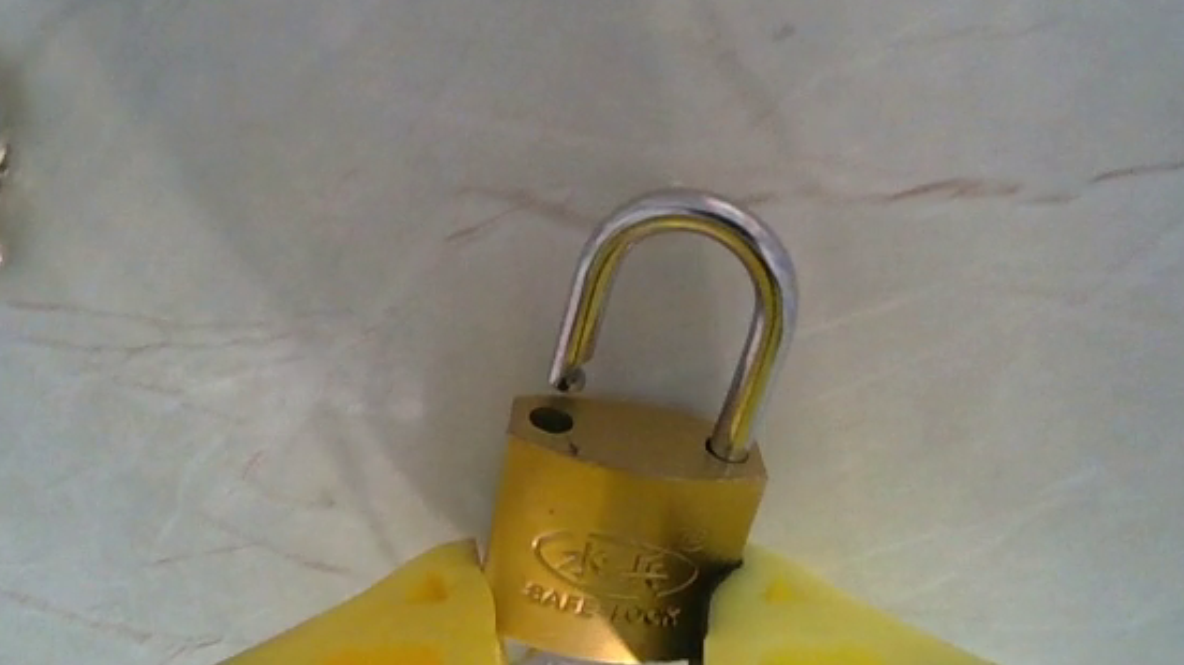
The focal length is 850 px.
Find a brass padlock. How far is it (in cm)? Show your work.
Pixel: (629, 498)
Edge pixels: (600, 659), (684, 192)
Apparent size = sqrt((684 - 600)**2 + (659 - 192)**2) = 474 px
True size ~ 4.6 cm
Depth = focal length * true size / apparent size = 850 * 4.6 / 474 = 8.2 cm
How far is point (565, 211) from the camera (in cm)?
8.3
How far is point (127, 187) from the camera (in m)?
0.087
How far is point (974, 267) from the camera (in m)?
0.080
